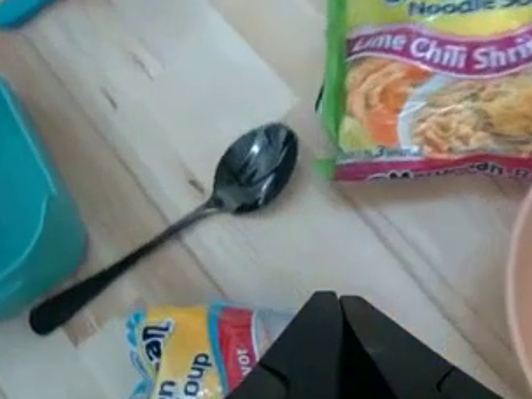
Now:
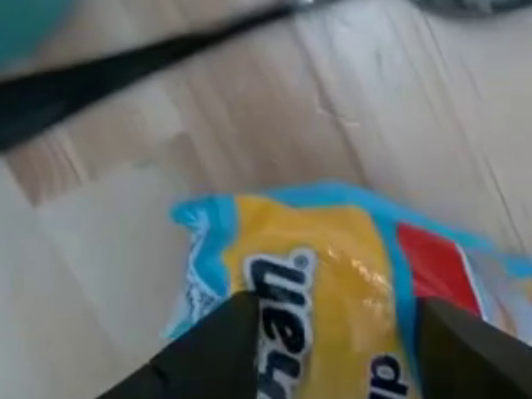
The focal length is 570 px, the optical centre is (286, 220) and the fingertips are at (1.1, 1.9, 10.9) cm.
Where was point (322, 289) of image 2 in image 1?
[176, 332]
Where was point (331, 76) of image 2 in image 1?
[200, 254]
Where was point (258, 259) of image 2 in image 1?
[147, 325]
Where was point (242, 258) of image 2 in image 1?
[142, 327]
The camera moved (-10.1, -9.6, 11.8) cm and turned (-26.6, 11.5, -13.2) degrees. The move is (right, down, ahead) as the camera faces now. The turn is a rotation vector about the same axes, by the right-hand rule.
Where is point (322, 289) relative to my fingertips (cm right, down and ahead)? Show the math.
Same point in image 1: (176, 332)
Lens distortion: small
Corrected for the turn = (176, 332) rotated by (26.6, -11.5, 13.2) degrees = (52, 16)
Parallax in y = 16 − 289 = -273 px
Pixels from centre = 16 − 220 = -204 px
Depth = (focal length × move down − pixels from centre × move ahead) / parallax = (570 × (-9.6) − (-204) × 11.8) / (-273) = (-5472 − (-2407.2)) / (-273) = -3064.8 / (-273) = 11.2 cm
Right of the camera = (x − centre x) × depth / focal length = (322 − 286) × 11.2 / 570 = 0.7 cm
Down from the camera = (y − centre y) × depth / focal length = (289 − 220) × 11.2 / 570 = 1.4 cm
From the fingertips = (right, down, depth) − fingertips = (0.7, 1.4, 11.2) − (1.1, 1.9, 10.9) = (-0.4, -0.5, 0.3) cm
Would the fingertips close on that exact spot? yes
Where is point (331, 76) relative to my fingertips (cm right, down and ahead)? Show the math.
Same point in image 1: (200, 254)
Lens distortion: small
Corrected for the turn = (200, 254) rotated by (26.6, -11.5, 13.2) degrees = (89, -69)
Parallax in x = 89 − 331 = -242 px
Pixels from centre = 89 − 286 = -197 px
Depth = (focal length × move right − pixels from centre × move ahead) / parallax = (570 × (-10.1) − (-197) × 11.8) / (-242) = (-5757 − (-2324.6)) / (-242) = -3432.4 / (-242) = 14.2 cm
Right of the camera = (x − centre x) × depth / focal length = (331 − 286) × 14.2 / 570 = 1.1 cm
Down from the camera = (y − centre y) × depth / focal length = (76 − 220) × 14.2 / 570 = -3.6 cm
From the fingertips = (right, down, depth) − fingertips = (1.1, -3.6, 14.2) − (1.1, 1.9, 10.9) = (0.0, -5.5, 3.3) cm
Would the fingertips close on that exact spot? no
